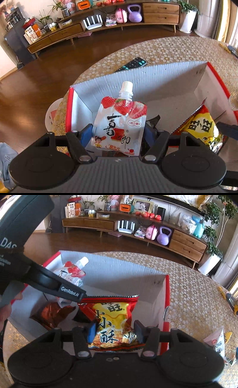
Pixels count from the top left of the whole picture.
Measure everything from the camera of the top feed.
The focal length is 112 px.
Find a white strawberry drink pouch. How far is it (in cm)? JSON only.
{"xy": [120, 126], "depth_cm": 13.1}
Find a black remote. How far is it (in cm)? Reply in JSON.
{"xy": [132, 64], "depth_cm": 31.4}
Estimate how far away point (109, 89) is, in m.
0.209
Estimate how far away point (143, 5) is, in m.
0.963
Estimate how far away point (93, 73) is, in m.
0.348
